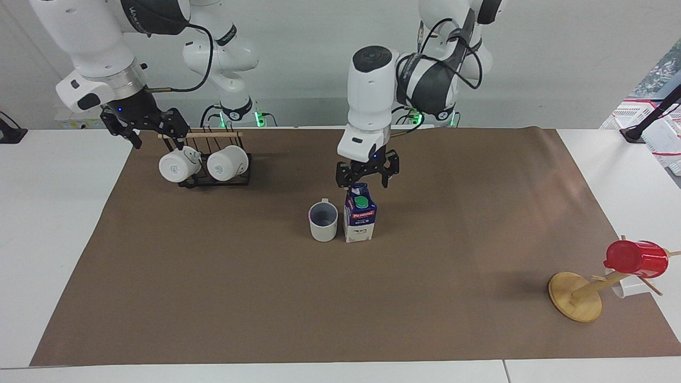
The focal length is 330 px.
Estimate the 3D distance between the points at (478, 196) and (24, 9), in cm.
204.6
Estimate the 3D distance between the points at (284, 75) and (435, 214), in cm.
117.3
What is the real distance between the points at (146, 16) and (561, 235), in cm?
116.2
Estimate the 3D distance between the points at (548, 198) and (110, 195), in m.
1.424
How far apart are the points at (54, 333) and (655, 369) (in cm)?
147.2
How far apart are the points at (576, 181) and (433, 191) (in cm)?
50.5
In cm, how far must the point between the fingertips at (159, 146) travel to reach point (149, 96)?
14.6
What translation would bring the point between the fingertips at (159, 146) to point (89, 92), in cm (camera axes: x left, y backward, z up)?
0.1, 19.9, 5.8
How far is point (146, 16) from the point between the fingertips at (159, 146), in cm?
28.3
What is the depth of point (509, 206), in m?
1.052
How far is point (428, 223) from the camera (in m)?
1.014
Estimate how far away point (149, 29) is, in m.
0.539
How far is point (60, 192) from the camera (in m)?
1.047
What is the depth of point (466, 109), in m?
2.013
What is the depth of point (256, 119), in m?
1.353
